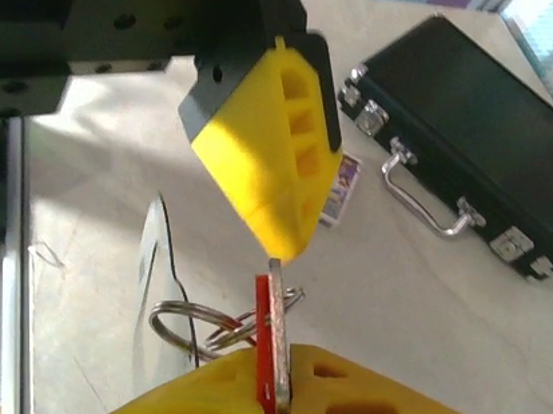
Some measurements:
Could you work out the distance between the surface at [107, 361] and the surface at [342, 406]?
=> 35.8cm
ok so the surface at [111, 91] and the surface at [135, 362], which one is further away from the camera in this shot
=> The surface at [111, 91]
What is the distance between the surface at [330, 385] and the surface at [353, 135], measured point to point?
=> 53.3cm
Quick one: the surface at [488, 176] nearer the lens than the surface at [330, 385]?
=> No
Relative to the camera, is the surface at [353, 135] nearer than the surface at [107, 361]?
=> No
